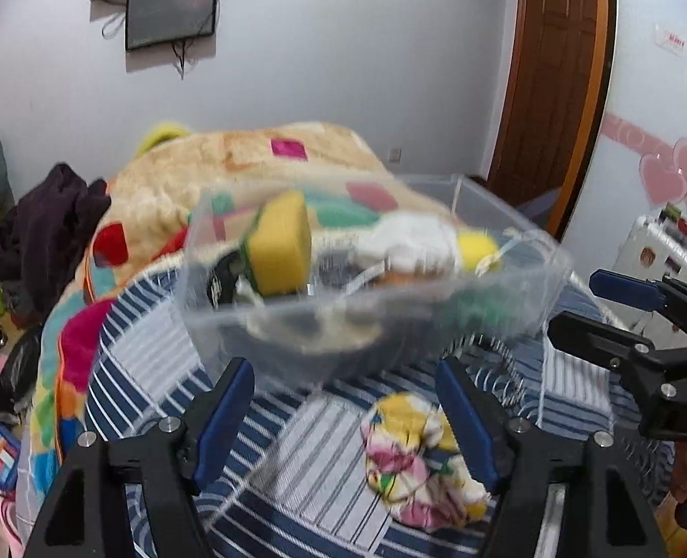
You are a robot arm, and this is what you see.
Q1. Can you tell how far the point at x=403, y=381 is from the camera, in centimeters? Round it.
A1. Approximately 19 cm.

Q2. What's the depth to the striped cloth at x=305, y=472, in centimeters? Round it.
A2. Roughly 14 cm from the viewpoint.

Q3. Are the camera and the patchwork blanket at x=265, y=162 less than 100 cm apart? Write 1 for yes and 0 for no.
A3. 1

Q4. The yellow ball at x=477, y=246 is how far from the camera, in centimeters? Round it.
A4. Roughly 20 cm from the viewpoint.

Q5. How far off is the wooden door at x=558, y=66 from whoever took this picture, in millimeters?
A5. 1240 mm or so.

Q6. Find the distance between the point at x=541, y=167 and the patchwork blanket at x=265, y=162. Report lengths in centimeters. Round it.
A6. Roughly 187 cm in a straight line.

